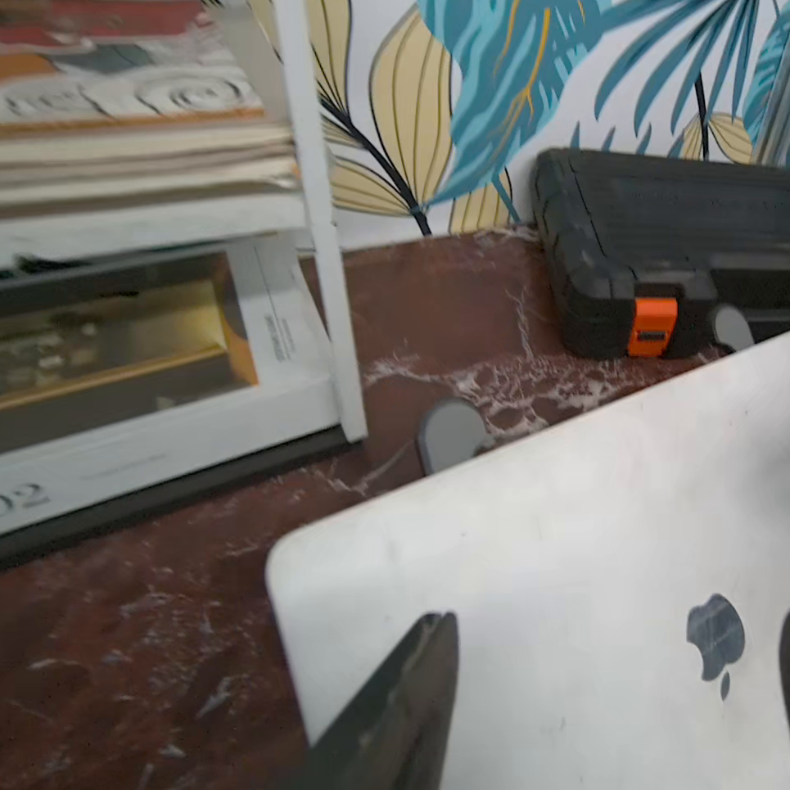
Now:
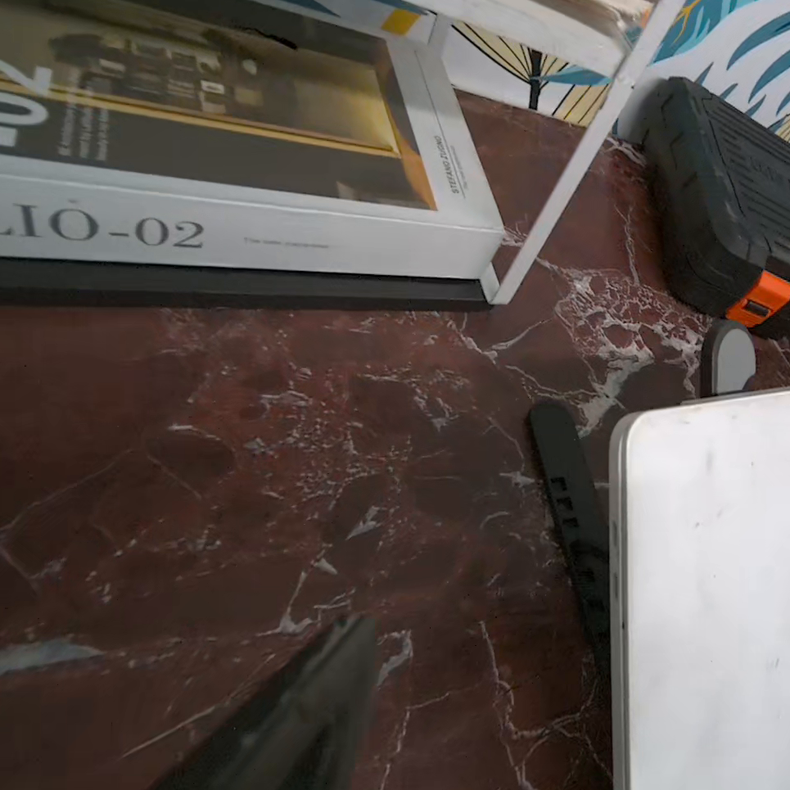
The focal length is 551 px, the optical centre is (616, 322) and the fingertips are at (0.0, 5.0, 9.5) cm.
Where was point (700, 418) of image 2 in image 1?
[373, 515]
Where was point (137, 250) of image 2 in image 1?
out of view
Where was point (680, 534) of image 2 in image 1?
[363, 634]
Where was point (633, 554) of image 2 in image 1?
[299, 672]
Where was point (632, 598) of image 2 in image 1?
[306, 716]
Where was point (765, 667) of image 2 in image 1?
[544, 733]
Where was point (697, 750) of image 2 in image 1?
out of view
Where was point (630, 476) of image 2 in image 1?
[281, 600]
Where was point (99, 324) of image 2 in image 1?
out of view
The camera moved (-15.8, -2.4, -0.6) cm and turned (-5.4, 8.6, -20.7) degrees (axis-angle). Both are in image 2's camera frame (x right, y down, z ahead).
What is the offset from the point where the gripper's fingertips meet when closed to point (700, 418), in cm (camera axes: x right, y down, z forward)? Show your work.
Same point in image 1: (373, 515)
Lens distortion: small
With the camera's turn undone = (373, 515) rotated by (5.4, -8.6, 20.7) degrees = (226, 355)
Disparity in x = 226 - 700 = -474 px
Pixels from centre = 226 - 616 = -390 px
Depth = (focal length × move right - pixels from centre × move ahead) / disparity = (551 × (-15.8) - (-390) × (-0.6)) / (-474) = (-8705.8 - 234) / (-474) = -8939.8 / (-474) = 18.9 cm
Right of the camera ≈ 2.9 cm
Down from the camera ≈ 3.1 cm
Offset = (right, down, depth) - fingertips = (2.9, 3.1, 18.9) - (0.0, 5.0, 9.5) = (2.9, -1.9, 9.4) cm
Between the fingers? no
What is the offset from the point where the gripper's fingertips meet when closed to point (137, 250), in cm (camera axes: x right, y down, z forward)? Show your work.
Same point in image 1: out of view, so can't triangulate
Depth by eye ≈ 23.6 cm
Right of the camera ≈ -20.6 cm
Down from the camera ≈ -2.9 cm
Offset = (right, down, depth) - fingertips = (-20.6, -2.9, 23.6) - (0.0, 5.0, 9.5) = (-20.6, -7.9, 14.1) cm
Between the fingers? no
